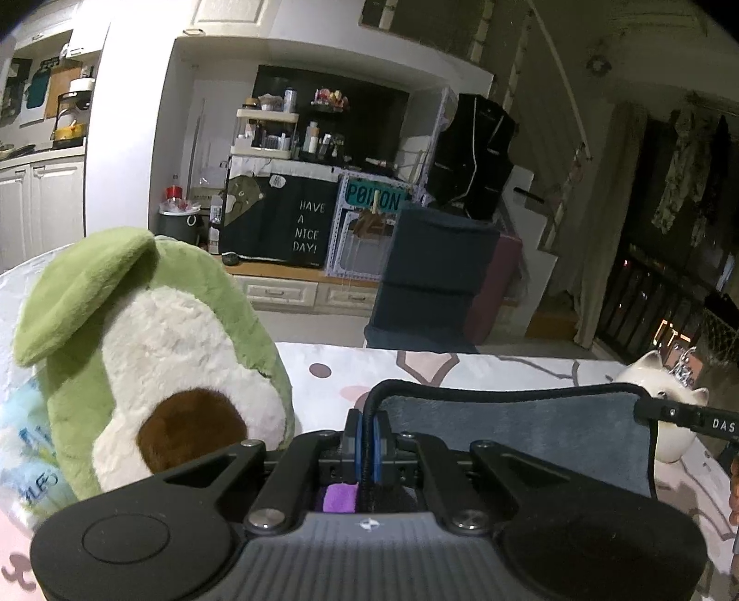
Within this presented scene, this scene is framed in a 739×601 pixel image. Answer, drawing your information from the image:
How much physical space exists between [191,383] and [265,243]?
1752 millimetres

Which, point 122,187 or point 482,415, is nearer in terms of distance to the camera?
point 482,415

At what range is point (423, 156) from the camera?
1653mm

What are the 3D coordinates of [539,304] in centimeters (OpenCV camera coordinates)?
(138.1, -26.4, 252.8)

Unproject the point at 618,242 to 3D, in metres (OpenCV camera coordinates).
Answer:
(2.038, -0.771, 2.192)

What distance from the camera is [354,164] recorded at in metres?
1.909

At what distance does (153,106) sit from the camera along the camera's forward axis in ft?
3.723

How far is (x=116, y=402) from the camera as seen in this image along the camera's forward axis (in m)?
0.144

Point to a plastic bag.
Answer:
[23,444]

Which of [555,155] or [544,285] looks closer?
[555,155]

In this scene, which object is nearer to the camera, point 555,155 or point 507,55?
point 507,55

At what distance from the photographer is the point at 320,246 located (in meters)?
1.845

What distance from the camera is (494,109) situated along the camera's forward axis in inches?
57.63

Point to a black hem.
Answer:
[514, 396]

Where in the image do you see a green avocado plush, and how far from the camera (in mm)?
[153,365], 159 mm

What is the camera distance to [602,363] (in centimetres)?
57.1

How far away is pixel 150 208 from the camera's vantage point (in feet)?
4.721

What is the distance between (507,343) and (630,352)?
1185mm

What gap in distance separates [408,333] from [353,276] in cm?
87.1

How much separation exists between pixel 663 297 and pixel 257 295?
2.904 metres
